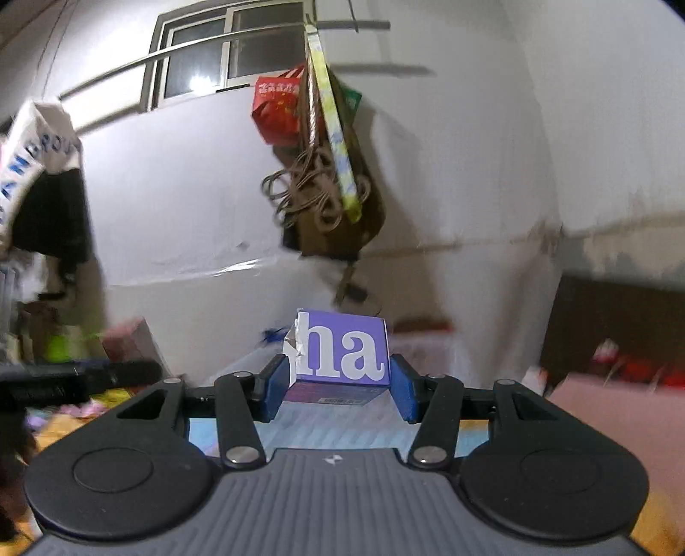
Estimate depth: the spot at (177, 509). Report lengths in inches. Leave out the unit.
1.4
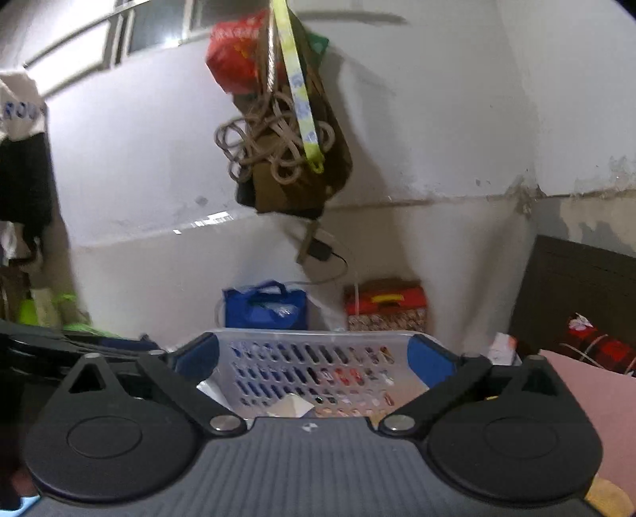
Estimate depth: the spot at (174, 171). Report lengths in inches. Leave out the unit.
33.6
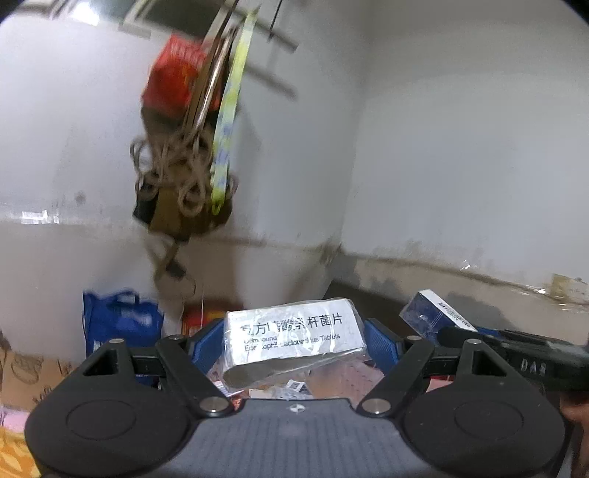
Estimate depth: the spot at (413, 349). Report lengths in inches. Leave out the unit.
3.7
